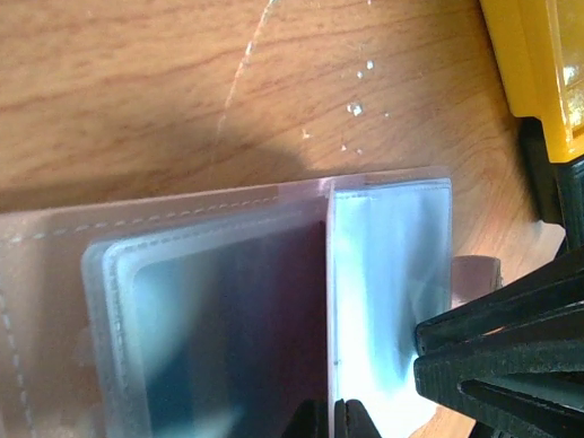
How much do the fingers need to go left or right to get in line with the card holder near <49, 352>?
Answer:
4.4 centimeters left.
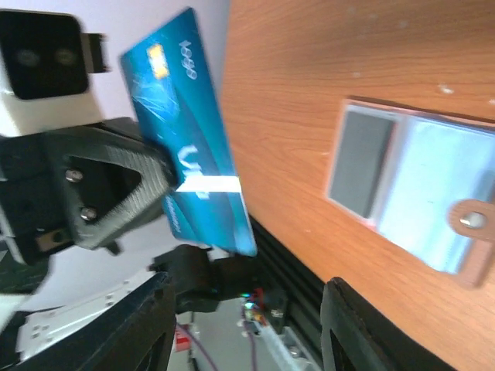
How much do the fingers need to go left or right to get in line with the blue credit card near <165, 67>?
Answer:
3.2 centimeters left.
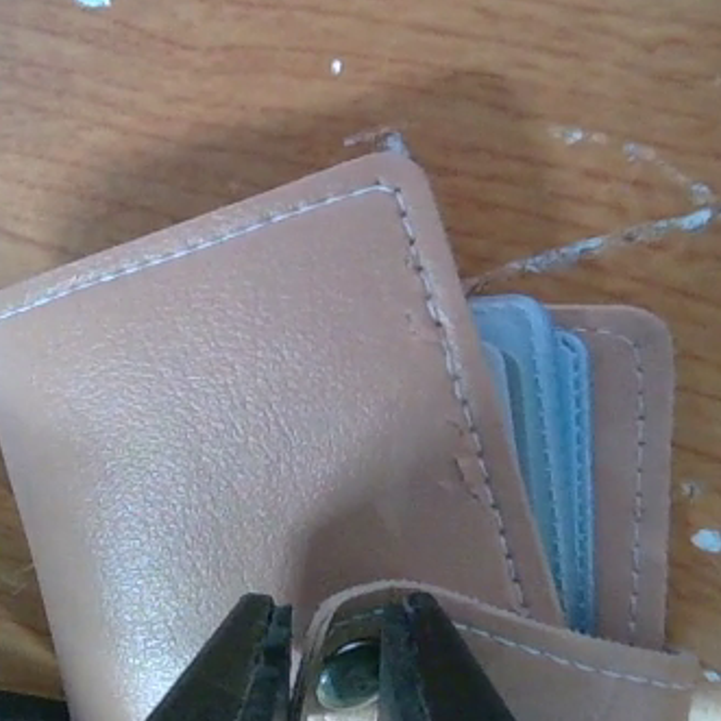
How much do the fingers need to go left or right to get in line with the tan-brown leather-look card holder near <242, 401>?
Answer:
1.2 centimeters left.
